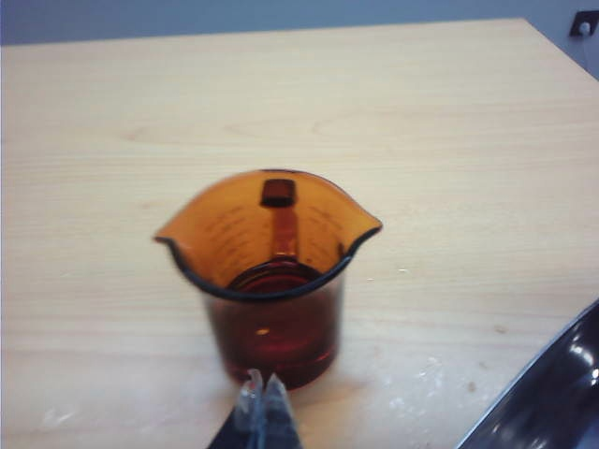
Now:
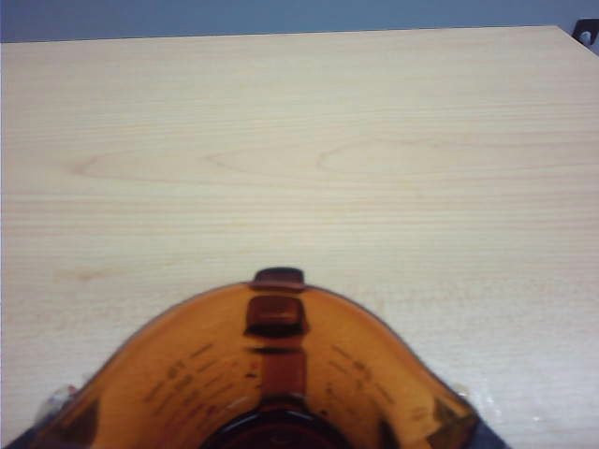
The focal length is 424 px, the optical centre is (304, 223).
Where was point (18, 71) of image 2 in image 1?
[70, 66]
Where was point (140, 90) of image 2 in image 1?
[172, 78]
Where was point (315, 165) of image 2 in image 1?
[311, 131]
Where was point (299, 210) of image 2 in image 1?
[297, 162]
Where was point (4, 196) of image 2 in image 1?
[77, 156]
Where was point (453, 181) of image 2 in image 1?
[417, 140]
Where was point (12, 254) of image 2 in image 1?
[90, 193]
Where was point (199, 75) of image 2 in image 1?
[219, 66]
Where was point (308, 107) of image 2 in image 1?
[307, 88]
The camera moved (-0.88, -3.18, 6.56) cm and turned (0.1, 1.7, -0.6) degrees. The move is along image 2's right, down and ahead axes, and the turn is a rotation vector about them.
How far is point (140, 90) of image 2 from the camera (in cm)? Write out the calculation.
Match in image 1: (172, 78)
Lens distortion: small
Corrected for the turn = (172, 78) rotated by (-0.1, -1.7, 0.6) degrees = (160, 76)
Disparity in x = 160 - 140 = 20 px
Pixels from centre = 160 - 304 = -144 px
Depth = (focal length × move right - pixels from centre × move ahead) / disparity = (424 × (-0.88) - (-144) × 6.56) / 20 = (-373.12 - (-944.64)) / 20 = 571.52 / 20 = 28.6 cm
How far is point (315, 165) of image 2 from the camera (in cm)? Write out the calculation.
Match in image 1: (311, 131)
Lens distortion: small
Corrected for the turn = (311, 131) rotated by (-0.1, -1.7, 0.6) degrees = (299, 132)
Disparity in y = 132 - 165 = -33 px
Pixels from centre = 132 - 223 = -91 px
Depth = (focal length × move down - pixels from centre × move ahead) / disparity = (424 × (-3.18) - (-91) × 6.56) / (-33) = (-1348.32 - (-596.96)) / (-33) = -751.36 / (-33) = 22.8 cm
